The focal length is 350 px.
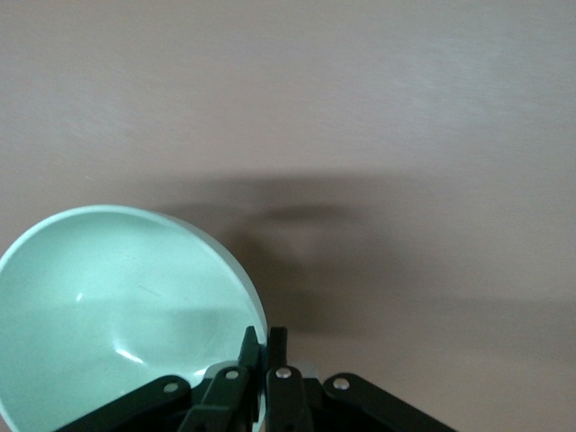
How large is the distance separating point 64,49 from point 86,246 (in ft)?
0.500

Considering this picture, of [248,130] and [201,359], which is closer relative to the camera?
[201,359]

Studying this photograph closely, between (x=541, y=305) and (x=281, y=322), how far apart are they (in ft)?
0.516

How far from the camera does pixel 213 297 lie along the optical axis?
18.1cm

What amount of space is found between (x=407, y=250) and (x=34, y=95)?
0.274 meters

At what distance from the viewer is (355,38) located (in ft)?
0.632

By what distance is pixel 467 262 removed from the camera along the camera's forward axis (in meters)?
0.204

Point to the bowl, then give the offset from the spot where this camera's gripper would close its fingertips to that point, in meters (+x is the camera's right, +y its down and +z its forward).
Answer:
(116,305), offset (-0.082, -0.013, 0.021)

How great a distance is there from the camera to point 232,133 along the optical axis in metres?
0.218

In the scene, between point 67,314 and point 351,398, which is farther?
point 67,314

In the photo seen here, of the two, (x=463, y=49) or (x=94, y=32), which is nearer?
(x=463, y=49)

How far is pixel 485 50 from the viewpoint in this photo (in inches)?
7.10

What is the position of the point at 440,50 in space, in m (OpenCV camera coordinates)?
(0.080, -0.089, 0.185)

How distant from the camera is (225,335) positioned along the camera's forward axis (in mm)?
184

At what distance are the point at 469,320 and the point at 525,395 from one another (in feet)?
0.193

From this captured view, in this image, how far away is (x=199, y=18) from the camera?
0.208 metres

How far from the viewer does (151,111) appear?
22.7cm

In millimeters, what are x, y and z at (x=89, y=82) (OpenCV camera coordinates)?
(-135, -91, 232)
